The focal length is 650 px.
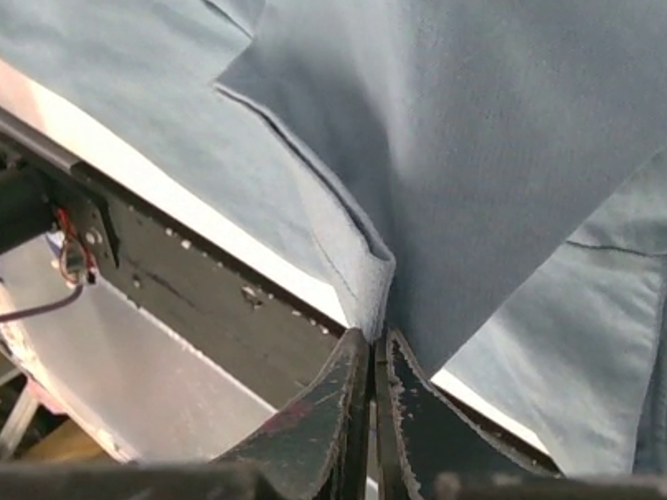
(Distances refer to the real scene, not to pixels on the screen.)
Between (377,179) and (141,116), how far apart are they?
292 mm

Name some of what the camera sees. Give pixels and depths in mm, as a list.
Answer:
- hem (359, 251): 139 mm

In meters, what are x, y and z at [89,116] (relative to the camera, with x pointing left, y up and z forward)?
(0.166, 0.092, 0.459)

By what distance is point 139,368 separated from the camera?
0.674m

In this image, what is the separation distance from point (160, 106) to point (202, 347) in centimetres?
21.2

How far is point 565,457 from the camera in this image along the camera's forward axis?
248 mm

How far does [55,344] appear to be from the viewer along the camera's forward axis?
87.6 centimetres

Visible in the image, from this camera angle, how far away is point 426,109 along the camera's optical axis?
0.492ft

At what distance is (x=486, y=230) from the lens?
0.150m

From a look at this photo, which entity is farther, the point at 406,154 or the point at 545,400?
the point at 545,400

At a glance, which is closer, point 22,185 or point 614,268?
point 614,268

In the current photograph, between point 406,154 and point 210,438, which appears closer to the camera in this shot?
point 406,154

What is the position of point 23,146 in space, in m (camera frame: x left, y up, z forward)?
(0.261, 0.088, 0.570)

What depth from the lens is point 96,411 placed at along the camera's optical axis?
36.05 inches

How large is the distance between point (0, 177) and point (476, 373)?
1.442 feet

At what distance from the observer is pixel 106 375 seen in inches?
30.75

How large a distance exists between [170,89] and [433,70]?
25.2 centimetres

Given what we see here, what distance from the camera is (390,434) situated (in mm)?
88
